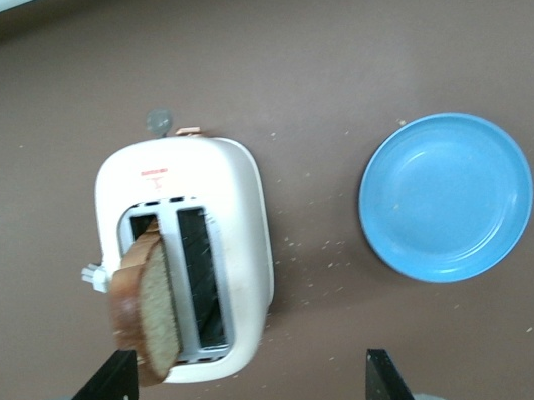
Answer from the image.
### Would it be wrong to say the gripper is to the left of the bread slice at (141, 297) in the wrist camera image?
Yes

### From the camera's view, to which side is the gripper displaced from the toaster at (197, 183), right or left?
Right

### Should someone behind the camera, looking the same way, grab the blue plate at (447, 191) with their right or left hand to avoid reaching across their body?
Right

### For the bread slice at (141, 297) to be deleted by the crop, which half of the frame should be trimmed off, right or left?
Left

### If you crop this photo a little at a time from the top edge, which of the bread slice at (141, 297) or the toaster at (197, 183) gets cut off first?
The toaster

